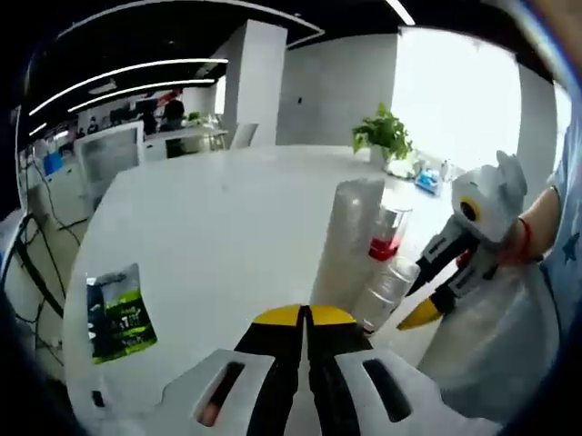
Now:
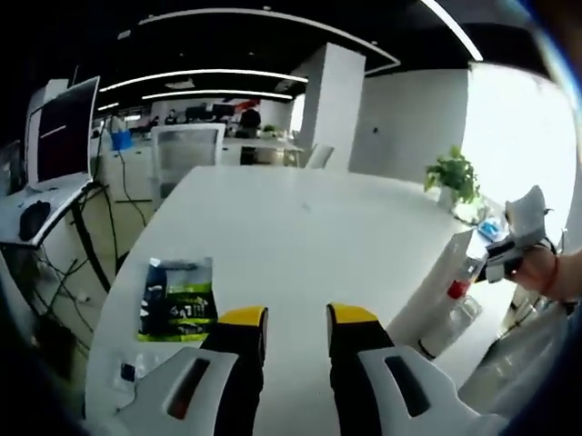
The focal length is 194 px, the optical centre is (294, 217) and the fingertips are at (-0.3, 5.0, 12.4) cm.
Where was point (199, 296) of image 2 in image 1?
[132, 305]
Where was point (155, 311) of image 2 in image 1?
[100, 330]
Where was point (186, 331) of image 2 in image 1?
[128, 343]
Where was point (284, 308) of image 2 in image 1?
[216, 301]
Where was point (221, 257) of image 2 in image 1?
[149, 261]
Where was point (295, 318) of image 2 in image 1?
[224, 308]
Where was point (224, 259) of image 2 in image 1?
[152, 262]
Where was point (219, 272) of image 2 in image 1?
[146, 275]
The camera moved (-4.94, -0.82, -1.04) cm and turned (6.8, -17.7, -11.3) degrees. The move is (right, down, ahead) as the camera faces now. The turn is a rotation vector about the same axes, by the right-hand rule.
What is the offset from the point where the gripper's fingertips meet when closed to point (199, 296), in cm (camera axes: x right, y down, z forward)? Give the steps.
In image 1: (132, 305)
Lens distortion: too large to triangulate
Depth by eye ≈ 23.4 cm
Right of the camera ≈ -13.5 cm
Down from the camera ≈ 11.2 cm
Offset = (right, down, depth) − fingertips = (-13.5, 11.2, 23.4) − (-0.3, 5.0, 12.4) = (-13.2, 6.2, 11.0) cm
Between the fingers? no
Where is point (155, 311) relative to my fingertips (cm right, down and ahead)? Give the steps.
In image 1: (100, 330)
Lens distortion: too large to triangulate
Depth by eye ≈ 18.8 cm
Right of the camera ≈ -18.8 cm
Down from the camera ≈ 12.7 cm
Offset = (right, down, depth) − fingertips = (-18.8, 12.7, 18.8) − (-0.3, 5.0, 12.4) = (-18.5, 7.7, 6.4) cm
Between the fingers? no
